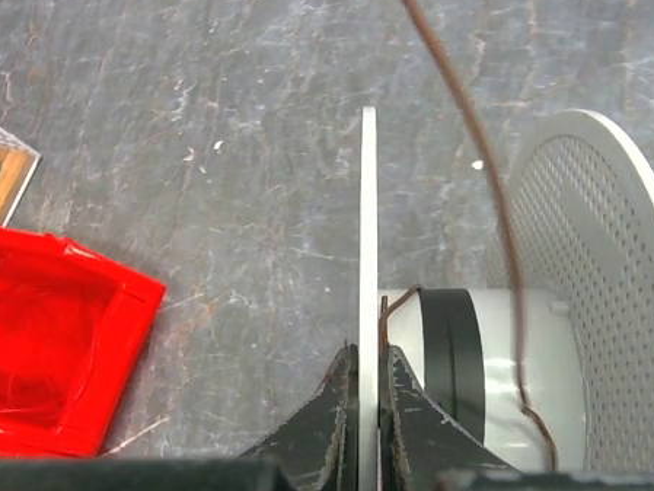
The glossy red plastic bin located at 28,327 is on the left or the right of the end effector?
Left
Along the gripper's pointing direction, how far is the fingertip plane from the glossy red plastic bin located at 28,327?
171 millimeters
